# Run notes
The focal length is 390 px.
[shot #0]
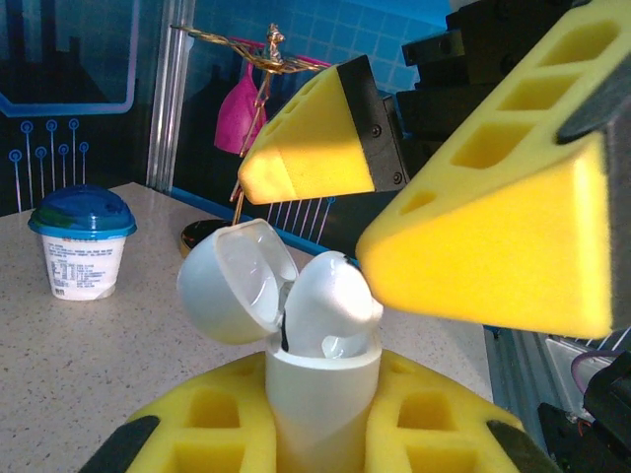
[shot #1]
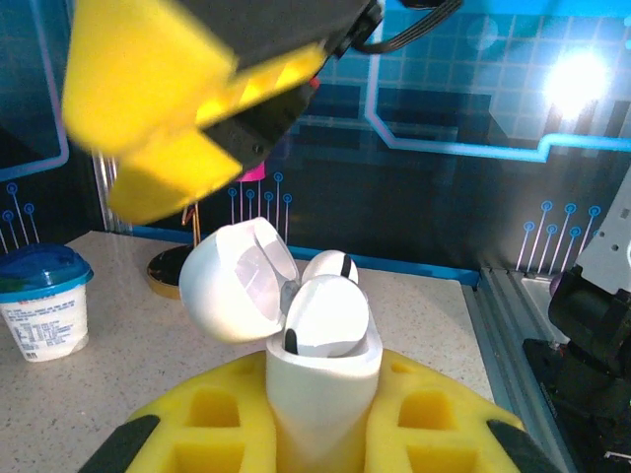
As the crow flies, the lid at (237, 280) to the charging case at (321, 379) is 0.8 inches.
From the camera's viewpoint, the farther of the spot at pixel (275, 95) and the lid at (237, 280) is the spot at pixel (275, 95).
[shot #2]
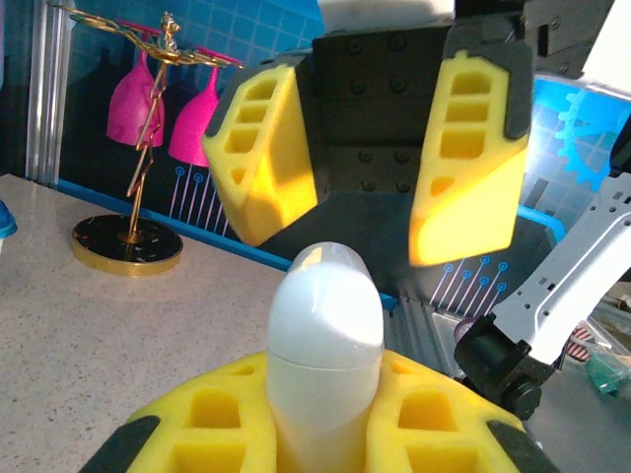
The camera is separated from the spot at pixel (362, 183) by 7.0 inches.
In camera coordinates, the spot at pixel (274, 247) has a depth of 29.4 inches.
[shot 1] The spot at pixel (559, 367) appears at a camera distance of 17.4 inches.
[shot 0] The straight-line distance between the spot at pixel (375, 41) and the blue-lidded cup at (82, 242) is 20.0 inches.
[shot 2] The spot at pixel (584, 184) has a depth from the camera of 25.8 inches.
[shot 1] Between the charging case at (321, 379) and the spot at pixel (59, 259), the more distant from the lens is the spot at pixel (59, 259).
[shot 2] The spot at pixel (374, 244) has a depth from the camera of 28.6 inches.
